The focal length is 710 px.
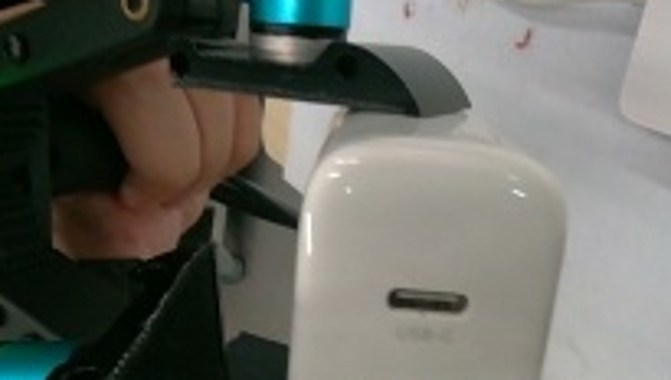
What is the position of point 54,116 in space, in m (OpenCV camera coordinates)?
(-0.064, -0.016, 0.168)

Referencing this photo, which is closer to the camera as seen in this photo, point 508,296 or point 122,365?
point 508,296

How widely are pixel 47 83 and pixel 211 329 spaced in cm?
4.3

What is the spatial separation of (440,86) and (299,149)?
44.4 cm

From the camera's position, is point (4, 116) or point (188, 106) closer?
point (4, 116)

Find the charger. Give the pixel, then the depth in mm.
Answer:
[427,345], 60 mm

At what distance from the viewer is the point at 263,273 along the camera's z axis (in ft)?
7.294

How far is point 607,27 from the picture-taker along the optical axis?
0.951 ft

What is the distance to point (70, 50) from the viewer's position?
3.76 inches

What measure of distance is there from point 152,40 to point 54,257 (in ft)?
0.216

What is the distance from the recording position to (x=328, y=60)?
8.0cm

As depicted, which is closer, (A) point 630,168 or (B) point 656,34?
(B) point 656,34

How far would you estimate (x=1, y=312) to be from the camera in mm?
120

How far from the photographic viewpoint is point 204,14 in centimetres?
9.3

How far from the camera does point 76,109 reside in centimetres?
17.3

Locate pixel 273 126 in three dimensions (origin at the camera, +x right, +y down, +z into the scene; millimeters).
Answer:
(-47, -49, 565)

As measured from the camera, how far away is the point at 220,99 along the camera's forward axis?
0.190 m
